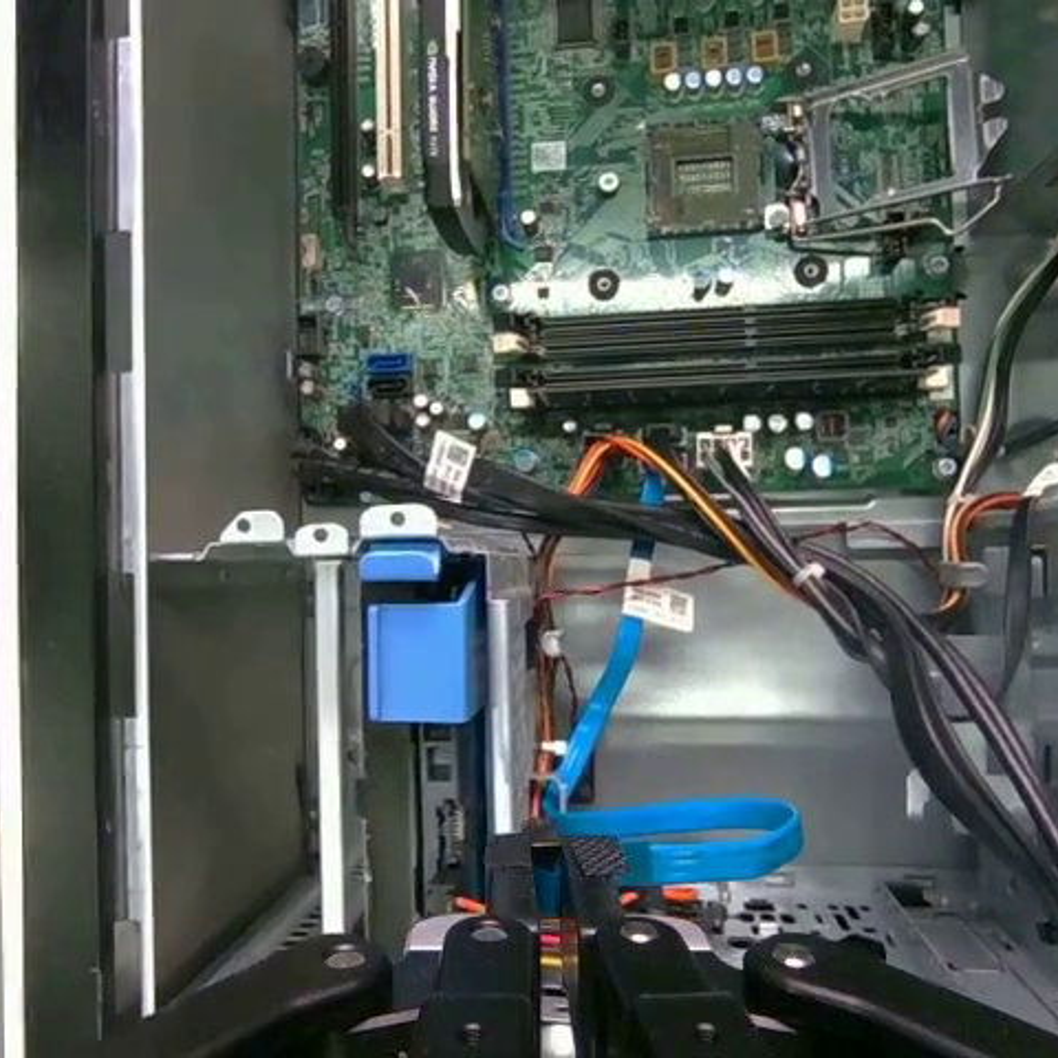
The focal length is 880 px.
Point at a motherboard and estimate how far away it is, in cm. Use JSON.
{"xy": [666, 221], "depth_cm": 32.7}
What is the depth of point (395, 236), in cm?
34.5
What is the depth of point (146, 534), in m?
0.20
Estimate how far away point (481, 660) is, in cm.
20.4
